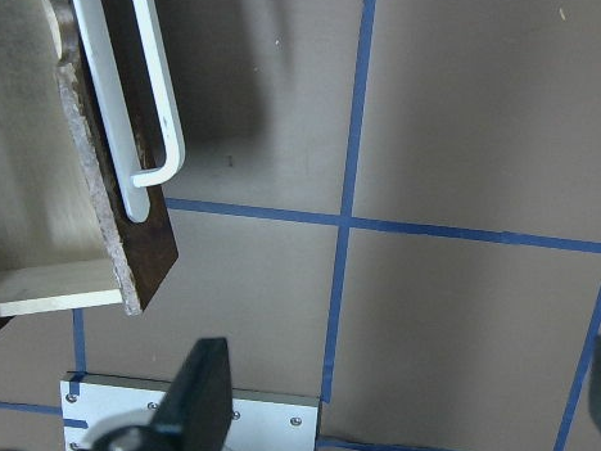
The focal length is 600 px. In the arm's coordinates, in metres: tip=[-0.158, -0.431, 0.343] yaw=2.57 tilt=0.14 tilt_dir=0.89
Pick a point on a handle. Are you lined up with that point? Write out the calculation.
Handle: pixel (134, 180)
Where the gripper would land: (395, 110)
Error right in the image ≈ -0.144 m
Error up in the image ≈ -0.005 m
Image right, in the arm's axes = (cos(yaw), sin(yaw)) = (cos(2.57), sin(2.57)) = (-0.841, 0.541)
Image up, in the arm's axes = (-sin(yaw), cos(yaw)) = (-0.541, -0.841)
Move = error right × image right + error up × image up = -0.144 × (-0.841, 0.541) + (-0.005) × (-0.541, -0.841) = (0.124, -0.074) m
Target = tip + move = (-0.158, -0.431) + (0.124, -0.074) = (-0.034, -0.505) m
Distance to move = √(0.124² + (-0.074)²) = 0.144 m
Lined up (within 0.02 m)? 0.144 ≥ 0.02, so no
